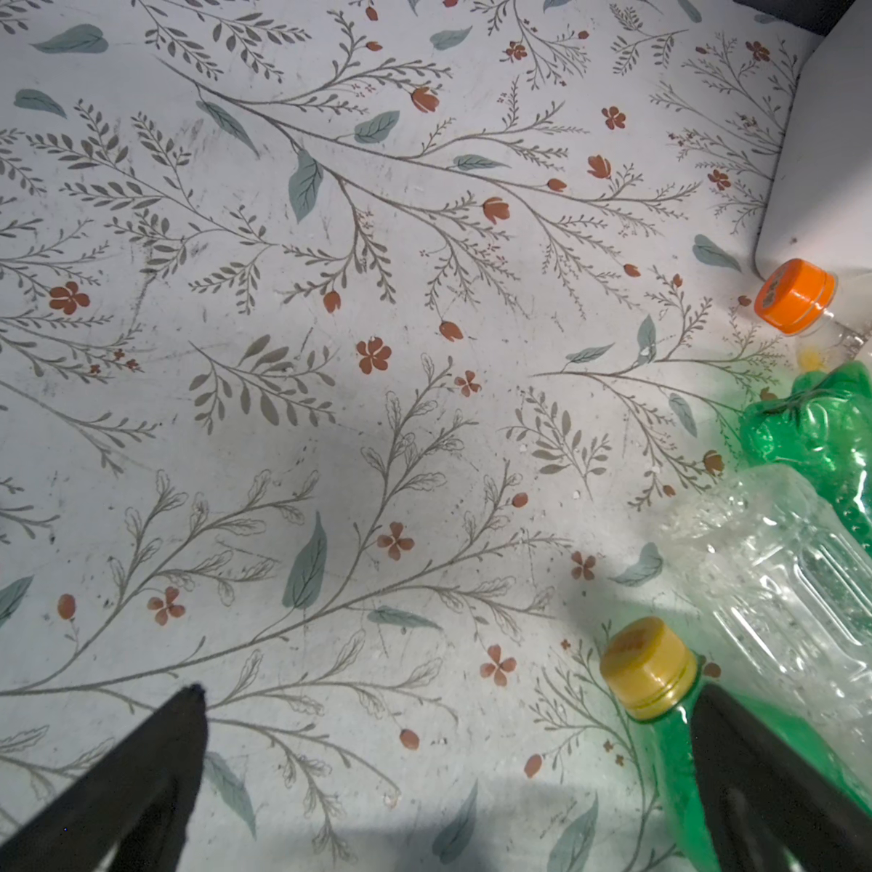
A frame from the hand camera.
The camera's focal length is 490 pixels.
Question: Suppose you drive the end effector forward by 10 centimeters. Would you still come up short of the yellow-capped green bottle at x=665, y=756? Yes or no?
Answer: no

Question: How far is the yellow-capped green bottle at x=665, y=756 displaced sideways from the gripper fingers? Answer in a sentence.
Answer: To line the gripper up with the yellow-capped green bottle at x=665, y=756, it needs to move 3.0 inches right.

